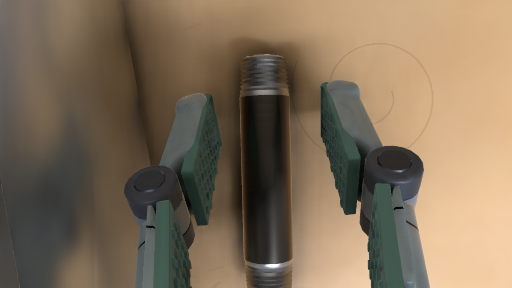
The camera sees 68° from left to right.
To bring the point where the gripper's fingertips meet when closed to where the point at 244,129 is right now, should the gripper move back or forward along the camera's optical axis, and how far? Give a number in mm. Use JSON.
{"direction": "forward", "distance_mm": 19}

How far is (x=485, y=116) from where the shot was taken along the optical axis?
16.4cm

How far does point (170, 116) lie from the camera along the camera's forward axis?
0.576 feet

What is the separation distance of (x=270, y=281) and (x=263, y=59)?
0.296ft

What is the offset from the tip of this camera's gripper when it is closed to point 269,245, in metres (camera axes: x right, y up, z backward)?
(0.001, -0.044, -0.015)

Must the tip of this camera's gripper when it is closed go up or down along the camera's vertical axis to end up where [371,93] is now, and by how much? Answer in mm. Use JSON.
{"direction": "up", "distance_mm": 20}

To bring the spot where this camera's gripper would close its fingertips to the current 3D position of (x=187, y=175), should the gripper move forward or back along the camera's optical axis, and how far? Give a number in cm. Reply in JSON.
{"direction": "back", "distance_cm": 2.8}

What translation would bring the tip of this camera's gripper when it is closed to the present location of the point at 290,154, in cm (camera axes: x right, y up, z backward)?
(1.0, -0.7, -2.2)

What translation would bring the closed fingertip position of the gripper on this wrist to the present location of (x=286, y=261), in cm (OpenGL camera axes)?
(0.8, -5.1, -1.8)

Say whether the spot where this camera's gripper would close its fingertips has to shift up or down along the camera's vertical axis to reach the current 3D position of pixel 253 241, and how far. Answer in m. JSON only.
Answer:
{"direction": "down", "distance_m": 0.043}

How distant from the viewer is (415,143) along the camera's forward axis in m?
0.166

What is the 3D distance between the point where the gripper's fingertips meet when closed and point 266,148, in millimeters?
15

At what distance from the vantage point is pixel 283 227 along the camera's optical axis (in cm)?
15.4

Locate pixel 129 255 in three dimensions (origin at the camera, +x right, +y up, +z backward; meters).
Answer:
(-0.047, -0.041, -0.140)

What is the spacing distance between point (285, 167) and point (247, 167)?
0.051ft

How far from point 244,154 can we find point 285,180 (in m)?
0.020

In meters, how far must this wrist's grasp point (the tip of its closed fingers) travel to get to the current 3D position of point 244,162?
0.025

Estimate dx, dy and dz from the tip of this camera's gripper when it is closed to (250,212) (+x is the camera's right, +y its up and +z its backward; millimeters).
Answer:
(-7, -31, -18)

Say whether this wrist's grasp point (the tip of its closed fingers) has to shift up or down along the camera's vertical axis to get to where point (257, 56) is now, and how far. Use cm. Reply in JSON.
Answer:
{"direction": "up", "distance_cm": 3.2}

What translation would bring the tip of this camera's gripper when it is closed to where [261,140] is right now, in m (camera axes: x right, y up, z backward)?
(-0.003, -0.002, -0.015)
